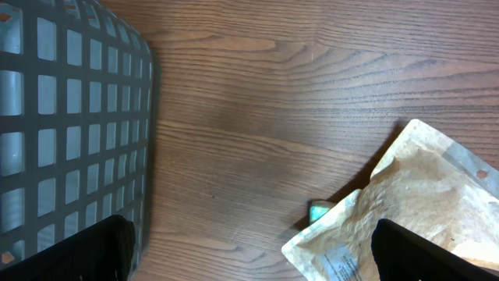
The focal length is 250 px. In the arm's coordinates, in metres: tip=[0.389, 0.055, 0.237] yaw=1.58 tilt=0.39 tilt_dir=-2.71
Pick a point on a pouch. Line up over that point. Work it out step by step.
Pouch: pixel (412, 211)
Going straight down, the gripper lands at: (281, 149)
Gap right in the picture: about 0.127 m
Gap up in the picture: about -0.043 m
Picture right, in the arm's axes = (cos(yaw), sin(yaw)) = (cos(1.58), sin(1.58)) = (-0.009, 1.000)
Picture up, in the arm's axes = (-sin(yaw), cos(yaw)) = (-1.000, -0.009)
Move = gap right * picture right + gap up * picture up = 0.127 * (-0.009, 1.000) + (-0.043) * (-1.000, -0.009) = (0.042, 0.127) m
New position = tip + move = (0.389, 0.055) + (0.042, 0.127) = (0.431, 0.182) m
Distance to move = sqrt(0.042^2 + 0.127^2) = 0.134 m
Lined up already (within 0.02 m)? 0.134 >= 0.02, so no
